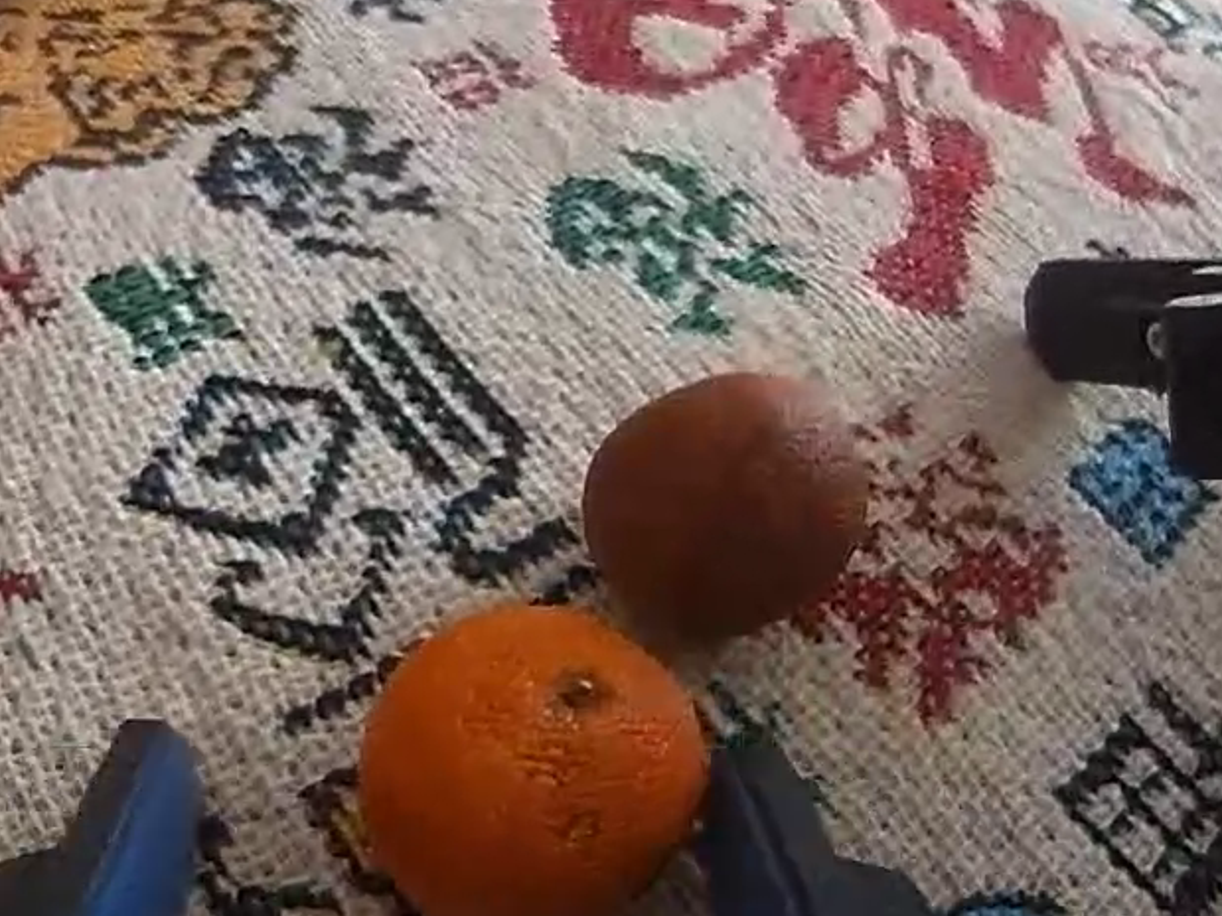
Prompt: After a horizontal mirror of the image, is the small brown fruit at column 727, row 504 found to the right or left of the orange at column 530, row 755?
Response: left

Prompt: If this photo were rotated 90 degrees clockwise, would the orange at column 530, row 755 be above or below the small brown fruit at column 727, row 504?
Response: above

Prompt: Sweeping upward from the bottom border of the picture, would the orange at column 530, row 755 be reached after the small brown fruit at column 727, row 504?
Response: no

